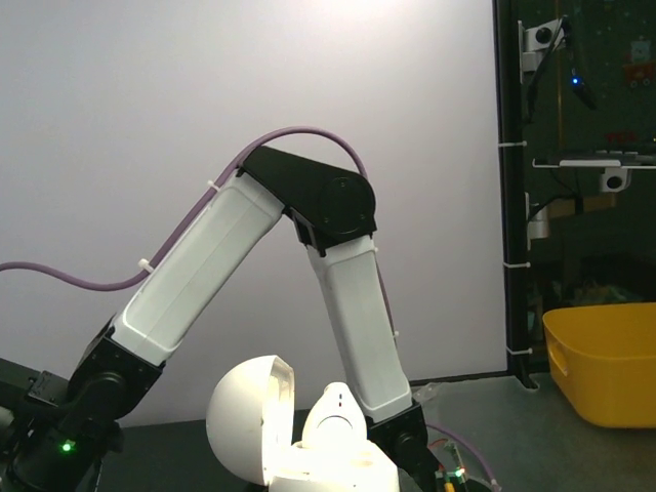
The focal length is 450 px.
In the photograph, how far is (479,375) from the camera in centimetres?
81.5

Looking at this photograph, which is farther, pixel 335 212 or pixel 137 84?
pixel 137 84

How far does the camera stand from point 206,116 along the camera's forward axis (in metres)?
0.754

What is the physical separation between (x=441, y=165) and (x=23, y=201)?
28.60 inches

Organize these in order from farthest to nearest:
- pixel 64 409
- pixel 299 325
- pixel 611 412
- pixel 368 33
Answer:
pixel 299 325
pixel 368 33
pixel 611 412
pixel 64 409

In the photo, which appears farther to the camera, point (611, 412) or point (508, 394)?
point (508, 394)

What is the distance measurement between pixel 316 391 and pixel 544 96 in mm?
664

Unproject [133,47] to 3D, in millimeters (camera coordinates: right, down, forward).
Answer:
(-320, -326, 735)

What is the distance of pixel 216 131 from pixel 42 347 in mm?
510

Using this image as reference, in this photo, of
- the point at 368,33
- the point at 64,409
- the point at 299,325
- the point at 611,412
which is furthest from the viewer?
the point at 299,325

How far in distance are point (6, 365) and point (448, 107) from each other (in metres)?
0.689

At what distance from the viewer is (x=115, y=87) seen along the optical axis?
74.5 cm

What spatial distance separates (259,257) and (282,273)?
4.8cm

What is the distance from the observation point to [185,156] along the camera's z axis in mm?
764

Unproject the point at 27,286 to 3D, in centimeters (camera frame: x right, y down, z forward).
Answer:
(-53.8, 7.3, 79.7)

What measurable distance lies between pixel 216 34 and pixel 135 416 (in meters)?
0.698

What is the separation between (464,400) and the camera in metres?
0.742

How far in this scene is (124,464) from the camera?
675 mm

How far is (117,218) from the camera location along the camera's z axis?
78.0cm

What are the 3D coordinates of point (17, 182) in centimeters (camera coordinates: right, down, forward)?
(-53.4, -10.9, 76.9)

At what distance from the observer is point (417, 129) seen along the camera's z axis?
75.6 cm

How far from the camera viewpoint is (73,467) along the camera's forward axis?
1.172 feet

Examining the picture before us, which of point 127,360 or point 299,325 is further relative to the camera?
point 299,325
